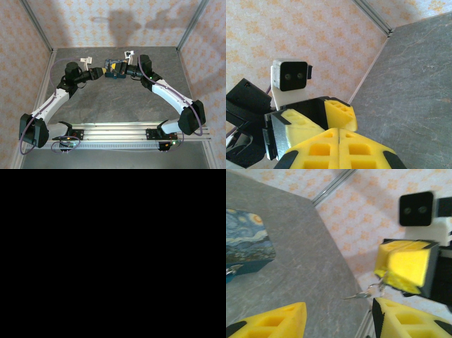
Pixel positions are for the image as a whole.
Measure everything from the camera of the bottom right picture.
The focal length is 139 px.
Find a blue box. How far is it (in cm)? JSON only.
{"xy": [247, 239], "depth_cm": 29.1}
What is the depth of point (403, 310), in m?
0.073
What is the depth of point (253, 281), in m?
0.334
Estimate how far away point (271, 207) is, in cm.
52.1
